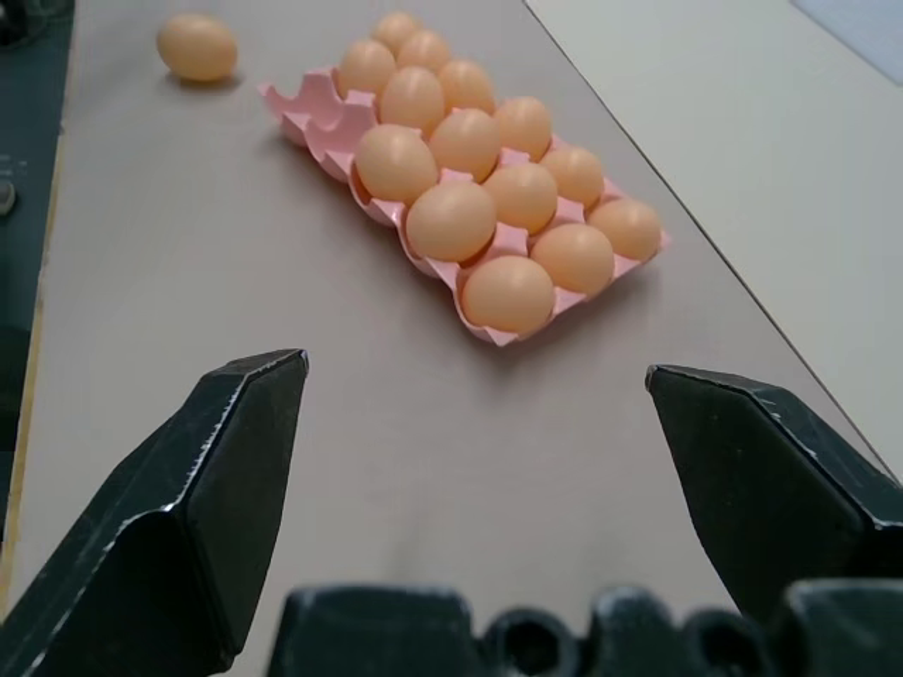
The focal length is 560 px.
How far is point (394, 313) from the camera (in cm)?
28.6
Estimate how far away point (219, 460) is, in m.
0.063
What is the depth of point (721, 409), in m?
0.080
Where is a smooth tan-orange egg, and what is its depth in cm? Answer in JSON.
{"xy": [397, 168], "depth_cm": 28.7}
